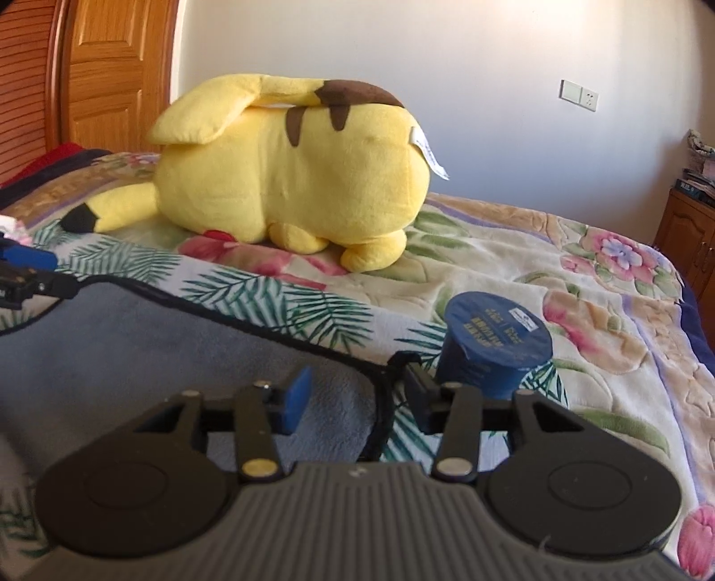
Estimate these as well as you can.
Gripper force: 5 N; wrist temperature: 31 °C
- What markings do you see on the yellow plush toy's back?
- It has brown stripes on its back.
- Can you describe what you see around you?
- I'm looking across a bed with a patterned cover in a room with a pale wall and a wooden door. A big plush toy lies on the bed, with a grey cloth and a round blue container closer to me. My black gripper is at the bottom of the view.
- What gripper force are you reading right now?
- 5 N
- distance from camera to the dark blue cup seen at (x=492, y=347) (inches)? Use a full sentence.
- The distance between the lens and the dark blue cup seen at (x=492, y=347) is 6.5 inches.
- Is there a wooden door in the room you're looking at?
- Yes, there is a wooden door at the back on the left.
